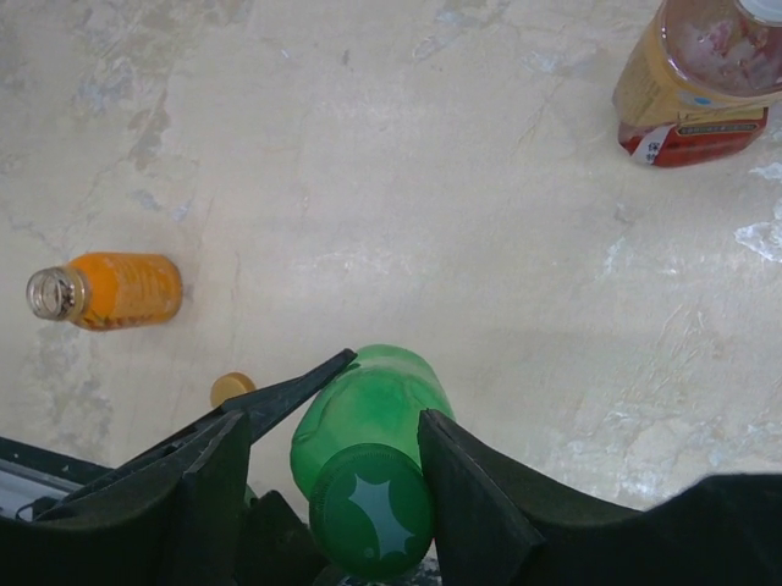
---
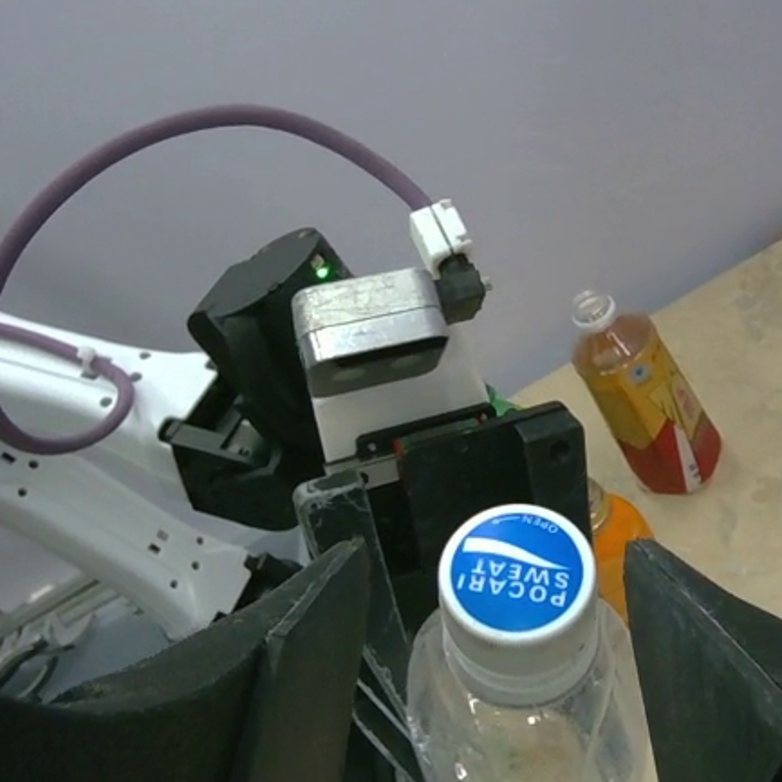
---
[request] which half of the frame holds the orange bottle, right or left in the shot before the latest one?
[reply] Left.
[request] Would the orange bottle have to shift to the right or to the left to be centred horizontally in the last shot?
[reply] Left.
